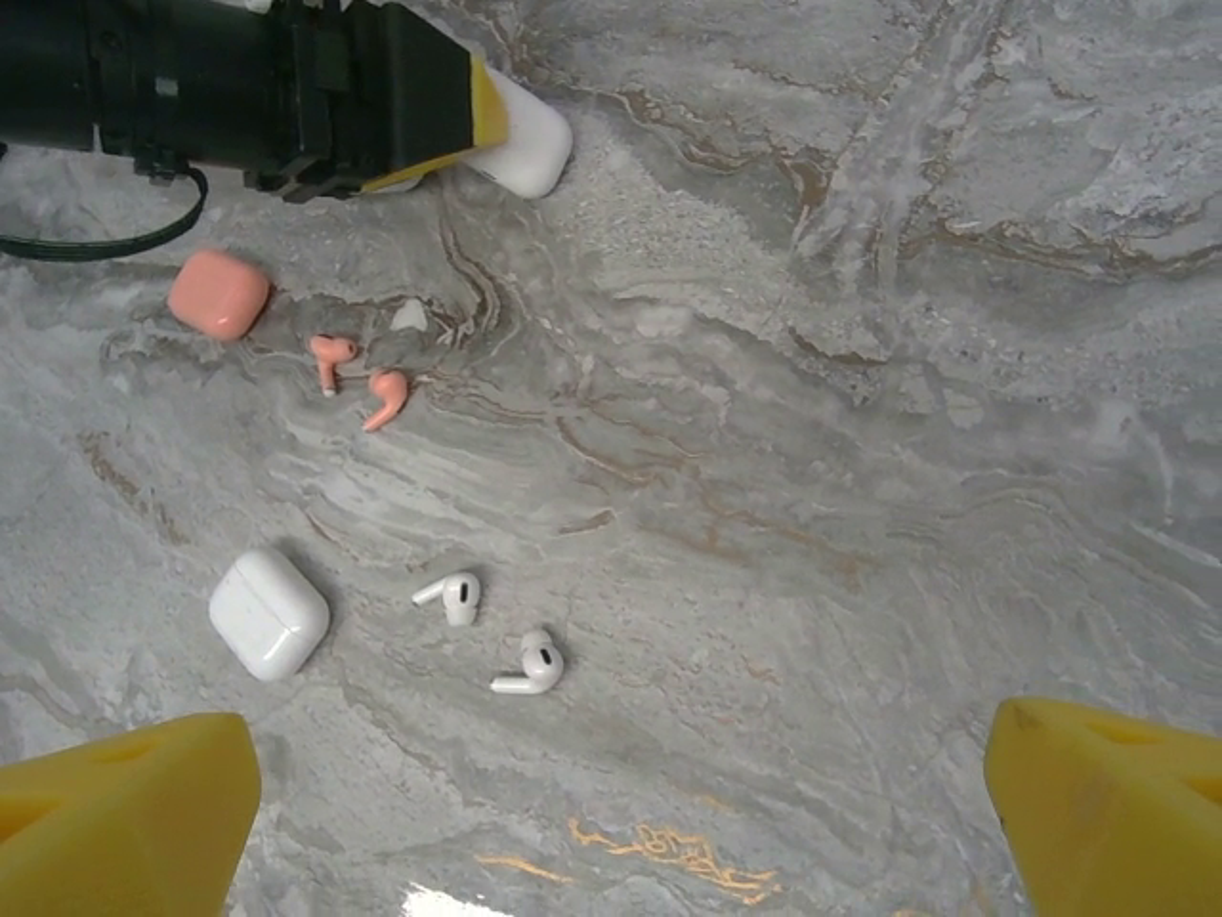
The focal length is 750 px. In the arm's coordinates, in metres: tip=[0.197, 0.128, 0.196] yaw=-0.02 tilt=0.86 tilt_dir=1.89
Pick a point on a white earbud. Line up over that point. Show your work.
White earbud: pixel (541, 658)
Going straight down, the gripper lands at: (811, 735)
Gap right in the picture ≈ -0.096 m
Gap up in the picture ≈ 0.029 m
Picture right, in the arm's axes = (cos(yaw), sin(yaw)) = (cos(-0.02), sin(-0.02)) = (1.000, -0.020)
Picture up, in the arm's axes = (-sin(yaw), cos(yaw)) = (0.020, 1.000)
Move = gap right × picture right + gap up × picture up = -0.096 × (1.000, -0.020) + 0.029 × (0.020, 1.000) = (-0.095, 0.031) m
Goal = tip + move = (0.197, 0.128) + (-0.095, 0.031) = (0.102, 0.159) m
Distance to move = √((-0.095)² + 0.031²) = 0.100 m
Already lined up (within 0.02 m)? 0.100 ≥ 0.02, so no
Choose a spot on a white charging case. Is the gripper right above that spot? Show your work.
White charging case: pixel (264, 610)
Going straight down, the gripper lands at: (811, 735)
Gap right in the picture ≈ -0.227 m
Gap up in the picture ≈ 0.054 m
Picture right, in the arm's axes = (cos(yaw), sin(yaw)) = (cos(-0.02), sin(-0.02)) = (1.000, -0.020)
Picture up, in the arm's axes = (-sin(yaw), cos(yaw)) = (0.020, 1.000)
Move = gap right × picture right + gap up × picture up = -0.227 × (1.000, -0.020) + 0.054 × (0.020, 1.000) = (-0.226, 0.059) m
Goal = tip + move = (0.197, 0.128) + (-0.226, 0.059) = (-0.029, 0.187) m
Distance to move = √((-0.226)² + 0.059²) = 0.234 m
Lined up (within 0.02 m)? 0.234 ≥ 0.02, so no
